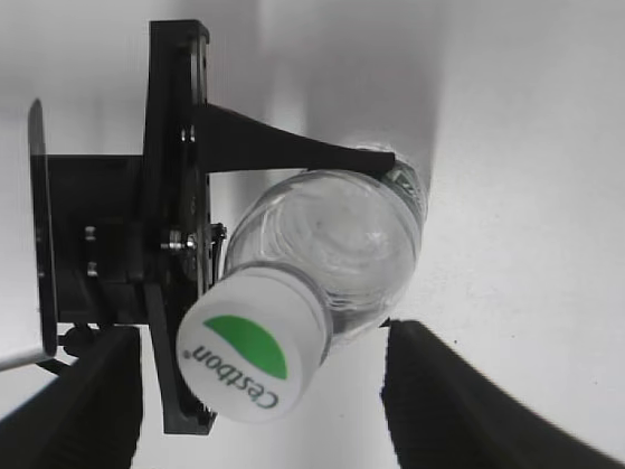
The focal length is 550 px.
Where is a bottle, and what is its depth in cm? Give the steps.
Location: (323, 252)
Endpoints: (243, 220), (358, 335)
Size in the image = sqrt((358 - 243)^2 + (335 - 220)^2) = 163 px
Actual size ≈ 5.1 cm
Distance = focal length * actual size / size in the image = 550 * 5.1 / 163 = 17.2 cm
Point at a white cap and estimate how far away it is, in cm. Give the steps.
Location: (253, 338)
Endpoints: (214, 409), (290, 272)
Size in the image = sqrt((290 - 214)^2 + (409 - 272)^2) = 157 px
Actual size ≈ 3.6 cm
Distance = focal length * actual size / size in the image = 550 * 3.6 / 157 = 12.6 cm
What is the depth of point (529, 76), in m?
0.249
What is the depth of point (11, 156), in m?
0.131
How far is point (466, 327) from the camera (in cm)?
29.3
